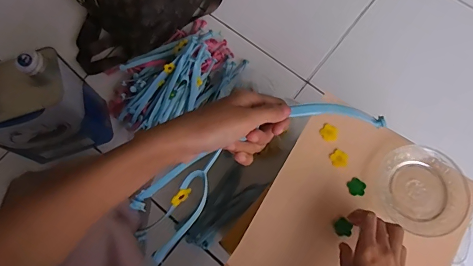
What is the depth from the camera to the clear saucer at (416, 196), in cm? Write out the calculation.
Opposite edges: (372, 194), (471, 194)
True size across the line of sight ≈ 13.0 cm
Apparent size = 471 − 372 = 99 px
Focal length ≈ 380 px
Depth = focal length × true size ÷ apparent size = 380 × 13.0 ÷ 99 = 49.9 cm
